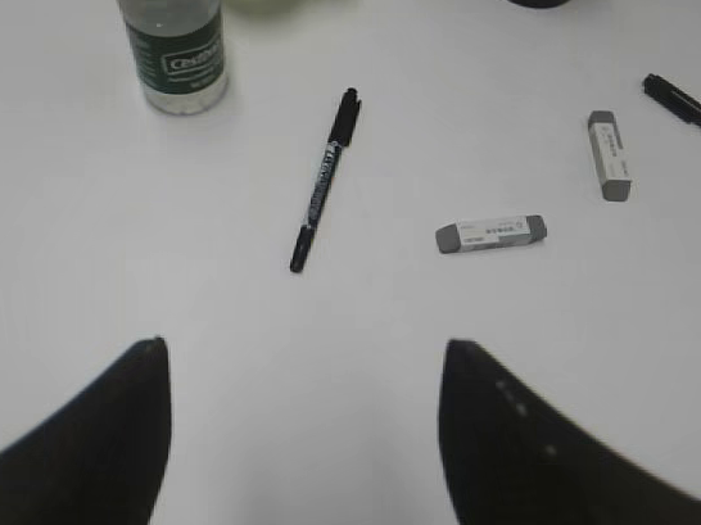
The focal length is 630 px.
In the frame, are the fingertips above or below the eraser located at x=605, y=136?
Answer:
In the frame, the fingertips are below the eraser located at x=605, y=136.
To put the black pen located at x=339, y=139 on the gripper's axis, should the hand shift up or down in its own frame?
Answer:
Shift down.
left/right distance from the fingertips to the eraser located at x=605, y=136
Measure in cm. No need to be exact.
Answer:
Roughly 20 cm to the right.
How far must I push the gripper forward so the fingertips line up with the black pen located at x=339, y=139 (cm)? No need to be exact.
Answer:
That'd be 30 cm.
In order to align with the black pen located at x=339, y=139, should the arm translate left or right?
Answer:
Confirmed: right.
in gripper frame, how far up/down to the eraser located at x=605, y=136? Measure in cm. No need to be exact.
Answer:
Move the gripper 3 cm down.
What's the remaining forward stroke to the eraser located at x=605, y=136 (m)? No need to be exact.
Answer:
Approximately 0.31 m.
